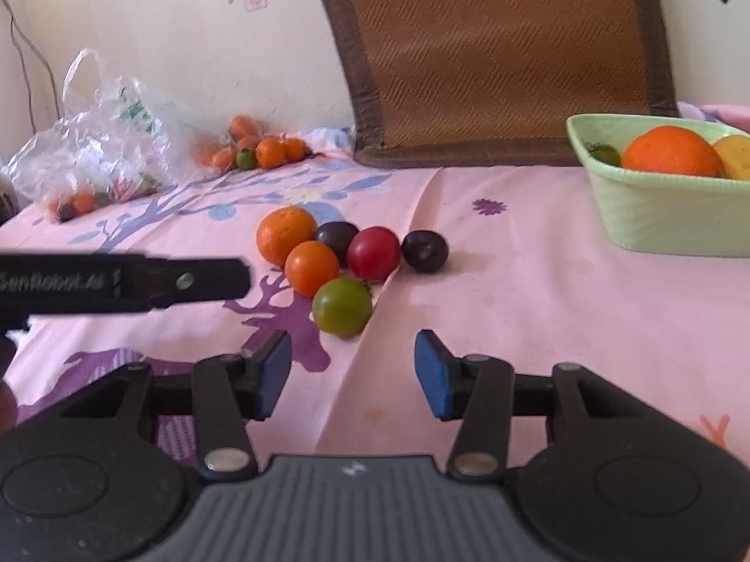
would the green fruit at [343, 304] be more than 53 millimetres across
No
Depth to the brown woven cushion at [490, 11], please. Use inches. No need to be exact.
15 inches
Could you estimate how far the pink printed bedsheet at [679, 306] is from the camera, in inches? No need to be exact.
6 inches
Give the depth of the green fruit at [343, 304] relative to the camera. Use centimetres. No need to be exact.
19 centimetres
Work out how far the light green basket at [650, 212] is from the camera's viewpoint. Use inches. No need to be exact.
7 inches
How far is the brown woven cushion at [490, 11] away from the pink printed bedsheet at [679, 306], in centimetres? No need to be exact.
36 centimetres
